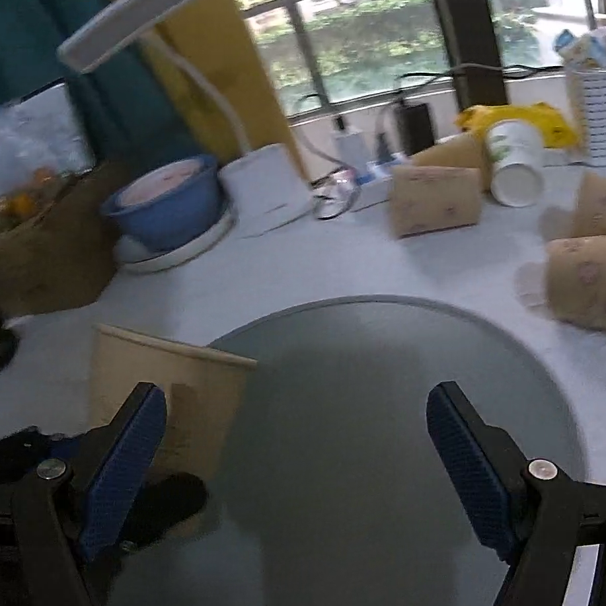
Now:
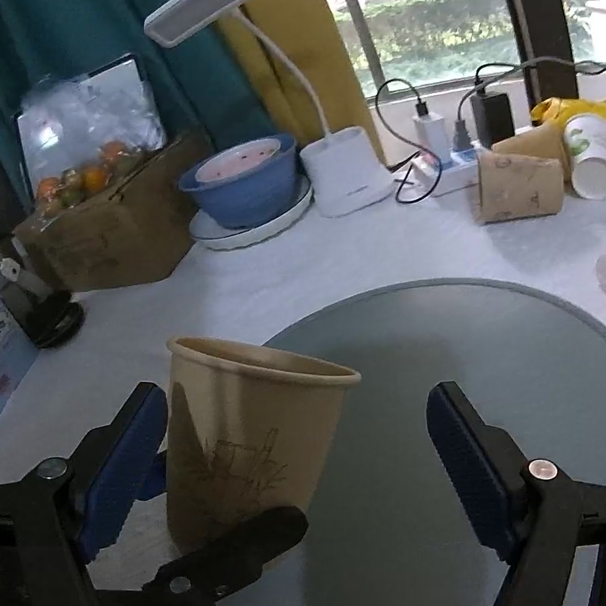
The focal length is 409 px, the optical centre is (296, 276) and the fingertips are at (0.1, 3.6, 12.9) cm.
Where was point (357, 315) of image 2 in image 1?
[266, 336]
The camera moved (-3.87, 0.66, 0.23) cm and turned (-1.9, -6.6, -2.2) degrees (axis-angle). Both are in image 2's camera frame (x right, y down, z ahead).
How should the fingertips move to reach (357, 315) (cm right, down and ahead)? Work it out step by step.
Match in image 1: (266, 336)
Lens distortion: small
With the camera's turn undone = (266, 336) rotated by (1.9, 6.6, 2.2) degrees = (311, 322)
Shift in x = 311 - 357 = -46 px
Pixels from centre = 311 - 296 = 15 px
Depth = (focal length * move right - pixels from centre * move ahead) / shift = (409 * (-3.87) - 15 * 0.23) / (-46) = (-1582.83 - 3.45) / (-46) = -1586.28 / (-46) = 34.5 cm
Right of the camera = (x - centre x) * depth / focal length = (357 - 296) * 34.5 / 409 = 5.1 cm
Down from the camera = (y - centre y) * depth / focal length = (315 - 276) * 34.5 / 409 = 3.3 cm
Offset = (right, down, depth) - fingertips = (5.1, 3.3, 34.5) - (0.1, 3.6, 12.9) = (5.0, -0.3, 21.6) cm
Is that point where the fingertips would close? no
